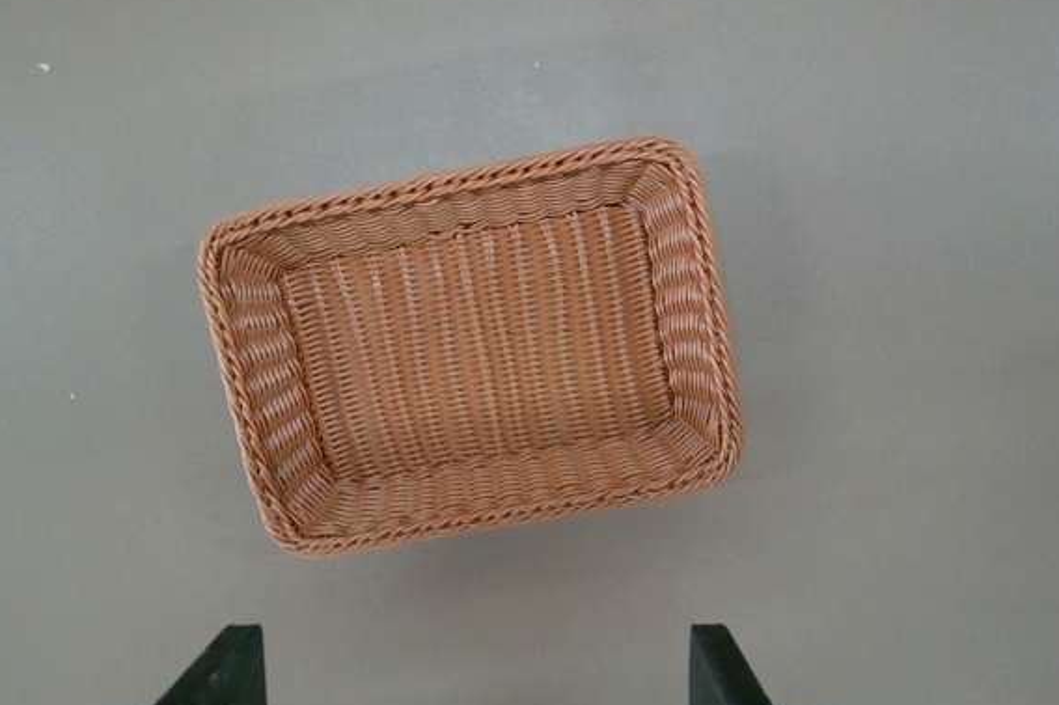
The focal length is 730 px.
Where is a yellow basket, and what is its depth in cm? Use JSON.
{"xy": [487, 345], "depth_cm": 54.1}
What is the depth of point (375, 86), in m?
0.519
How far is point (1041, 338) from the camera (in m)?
0.546
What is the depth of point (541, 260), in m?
0.532
